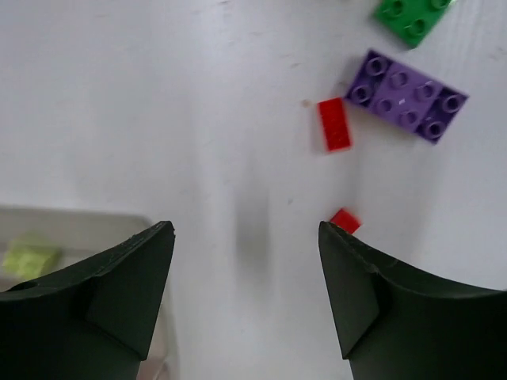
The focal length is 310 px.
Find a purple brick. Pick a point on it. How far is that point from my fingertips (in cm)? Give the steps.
Where the fingertips would meet: at (243, 228), depth ≈ 14.9 cm
Purple brick: at (405, 95), depth ≈ 17.6 cm
Ahead = object depth - fingertip depth = 17.6 - 14.9 = 2.7 cm
Right of the fingertips ≈ 9.2 cm
Down from the fingertips ≈ -7.3 cm
Total distance = √(ahead² + right² + down²) = √(2.7² + 9.2² + (-7.3)²) = 12.1 cm
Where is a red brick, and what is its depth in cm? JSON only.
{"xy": [333, 123], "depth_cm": 19.5}
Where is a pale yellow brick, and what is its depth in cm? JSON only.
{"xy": [28, 260], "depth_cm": 25.9}
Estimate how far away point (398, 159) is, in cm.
20.8
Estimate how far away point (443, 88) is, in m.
0.174
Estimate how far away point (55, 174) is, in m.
0.249
